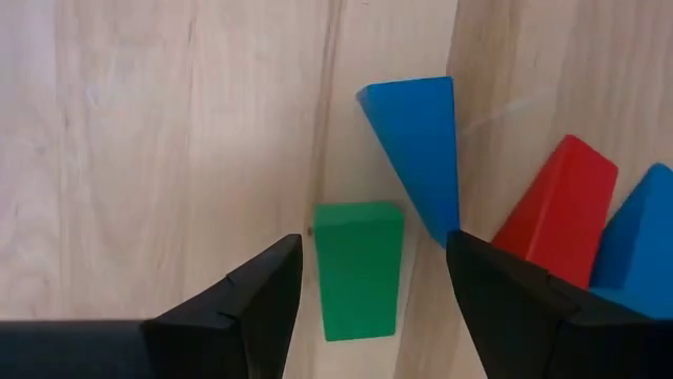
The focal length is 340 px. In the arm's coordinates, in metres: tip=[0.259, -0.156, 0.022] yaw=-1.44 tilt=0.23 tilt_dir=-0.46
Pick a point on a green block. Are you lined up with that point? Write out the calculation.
Green block: pixel (358, 270)
Going straight down, the gripper lands at: (363, 242)
Error right in the image ≈ -0.002 m
Error up in the image ≈ -0.011 m
Image right, in the arm's axes = (cos(yaw), sin(yaw)) = (cos(-1.44), sin(-1.44)) = (0.130, -0.991)
Image up, in the arm's axes = (-sin(yaw), cos(yaw)) = (0.991, 0.130)
Move = error right * image right + error up * image up = -0.002 * (0.130, -0.991) + (-0.011) * (0.991, 0.130) = (-0.011, 0.001) m
New position = tip + move = (0.259, -0.156) + (-0.011, 0.001) = (0.248, -0.155) m
Distance to move = sqrt((-0.011)^2 + 0.001^2) = 0.011 m
Lined up (within 0.02 m)? 0.011 < 0.02, so yes
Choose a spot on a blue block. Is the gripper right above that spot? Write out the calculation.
Blue block: pixel (417, 147)
Going straight down, the gripper lands at: (363, 242)
Error right in the image ≈ 0.012 m
Error up in the image ≈ 0.034 m
Image right, in the arm's axes = (cos(yaw), sin(yaw)) = (cos(-1.44), sin(-1.44)) = (0.130, -0.991)
Image up, in the arm's axes = (-sin(yaw), cos(yaw)) = (0.991, 0.130)
Move = error right * image right + error up * image up = 0.012 * (0.130, -0.991) + 0.034 * (0.991, 0.130) = (0.035, -0.007) m
New position = tip + move = (0.259, -0.156) + (0.035, -0.007) = (0.294, -0.163) m
Distance to move = sqrt(0.035^2 + (-0.007)^2) = 0.036 m
Lined up (within 0.02 m)? 0.036 >= 0.02, so no
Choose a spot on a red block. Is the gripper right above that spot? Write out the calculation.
Red block: pixel (561, 211)
Going straight down, the gripper lands at: (363, 242)
Error right in the image ≈ 0.076 m
Error up in the image ≈ 0.009 m
Image right, in the arm's axes = (cos(yaw), sin(yaw)) = (cos(-1.44), sin(-1.44)) = (0.130, -0.991)
Image up, in the arm's axes = (-sin(yaw), cos(yaw)) = (0.991, 0.130)
Move = error right * image right + error up * image up = 0.076 * (0.130, -0.991) + 0.009 * (0.991, 0.130) = (0.019, -0.074) m
New position = tip + move = (0.259, -0.156) + (0.019, -0.074) = (0.278, -0.230) m
Distance to move = sqrt(0.019^2 + (-0.074)^2) = 0.076 m
Lined up (within 0.02 m)? 0.076 >= 0.02, so no
